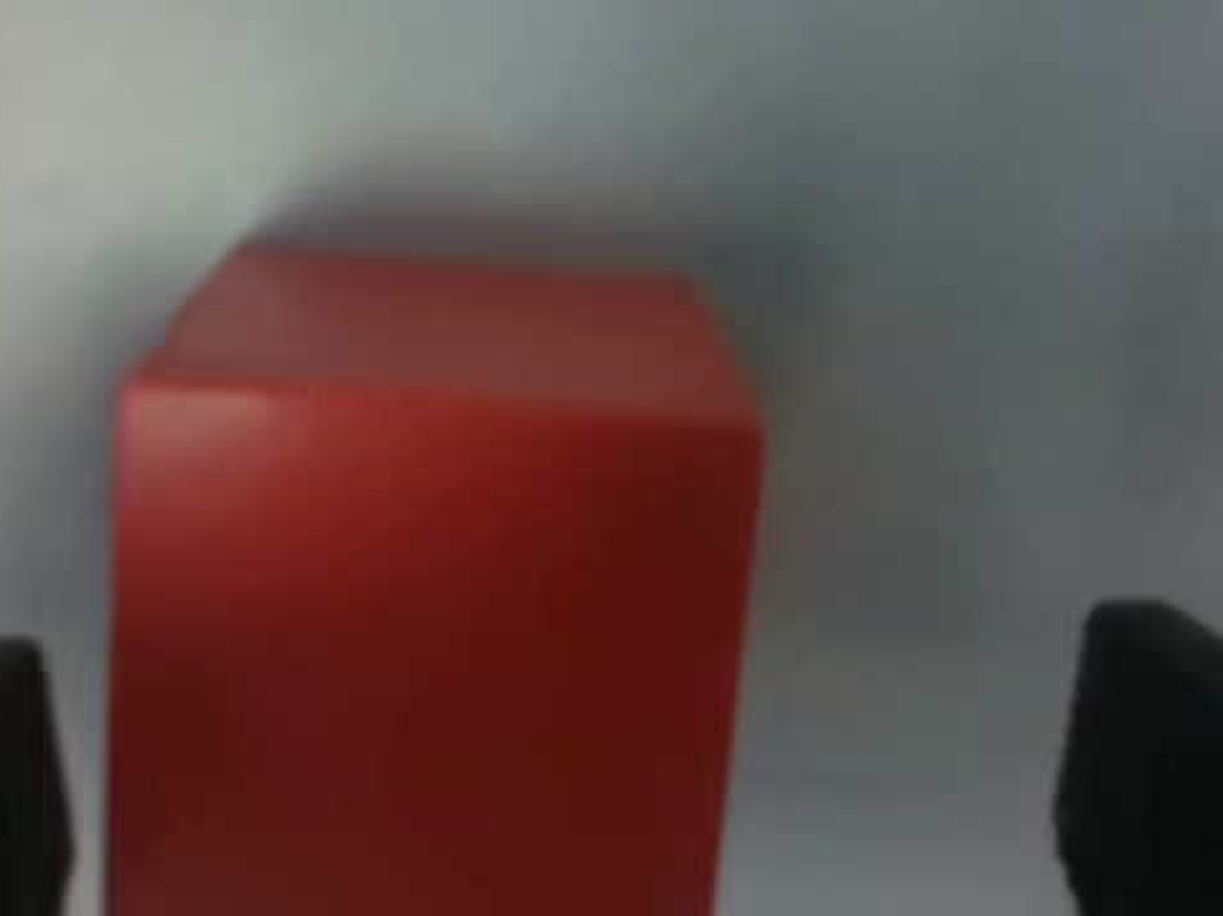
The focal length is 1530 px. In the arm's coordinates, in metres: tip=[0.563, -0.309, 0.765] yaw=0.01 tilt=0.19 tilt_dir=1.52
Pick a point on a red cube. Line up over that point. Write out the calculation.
Red cube: pixel (443, 461)
Going straight down, the gripper lands at: (545, 708)
Error right in the picture ~ -0.008 m
Error up in the picture ~ 0.025 m
Picture right, in the arm's axes = (cos(yaw), sin(yaw)) = (cos(0.01), sin(0.01)) = (1.000, 0.010)
Picture up, in the arm's axes = (-sin(yaw), cos(yaw)) = (-0.010, 1.000)
Move = error right * picture right + error up * picture up = -0.008 * (1.000, 0.010) + 0.025 * (-0.010, 1.000) = (-0.008, 0.025) m
Target = tip + move = (0.563, -0.309) + (-0.008, 0.025) = (0.555, -0.284) m
Length of the move = sqrt((-0.008)**2 + 0.025**2) = 0.026 m
Already lined up (within 0.02 m)? 0.026 >= 0.02, so no
